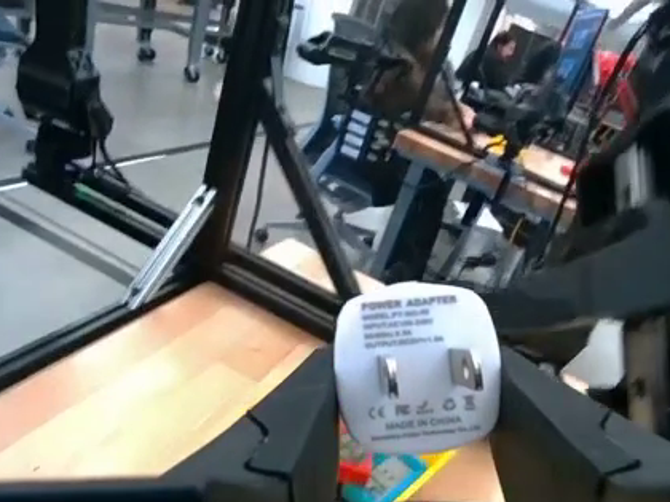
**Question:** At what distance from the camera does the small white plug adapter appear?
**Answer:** 9.4 centimetres.

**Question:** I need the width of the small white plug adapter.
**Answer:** 3.0 centimetres.

